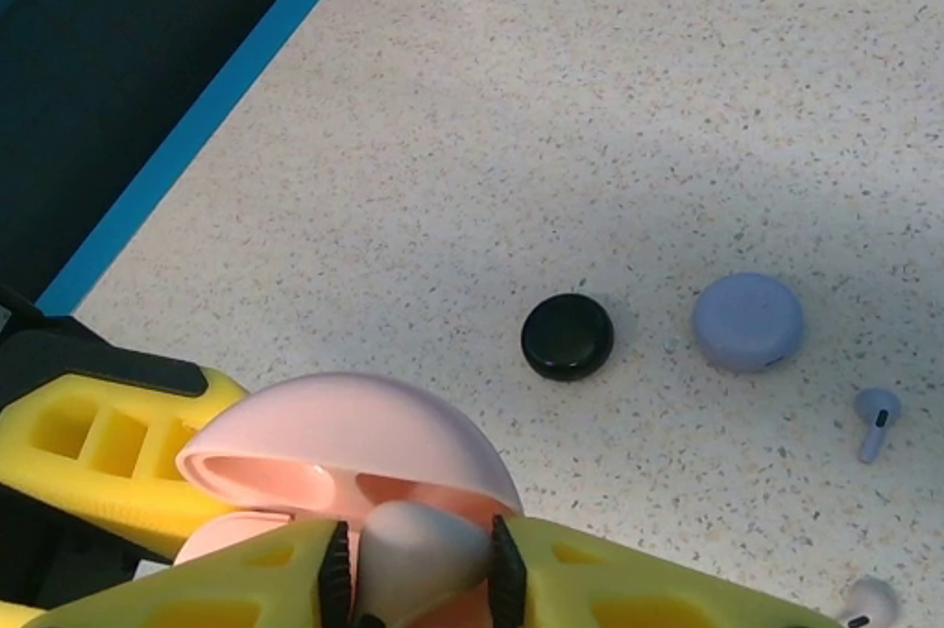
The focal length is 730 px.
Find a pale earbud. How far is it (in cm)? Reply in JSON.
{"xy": [420, 555], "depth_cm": 8.6}
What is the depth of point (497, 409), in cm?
39.6
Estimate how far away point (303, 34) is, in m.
0.67
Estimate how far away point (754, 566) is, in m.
0.31
